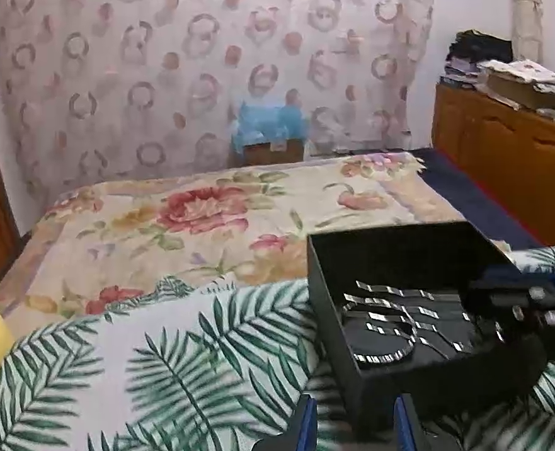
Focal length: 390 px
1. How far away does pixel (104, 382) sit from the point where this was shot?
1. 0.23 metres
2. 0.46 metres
1
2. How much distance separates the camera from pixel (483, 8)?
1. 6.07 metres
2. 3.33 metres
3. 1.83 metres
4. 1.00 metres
3
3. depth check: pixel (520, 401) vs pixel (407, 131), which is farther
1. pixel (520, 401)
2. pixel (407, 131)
2
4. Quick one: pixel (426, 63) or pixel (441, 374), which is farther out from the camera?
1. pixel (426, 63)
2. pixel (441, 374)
1
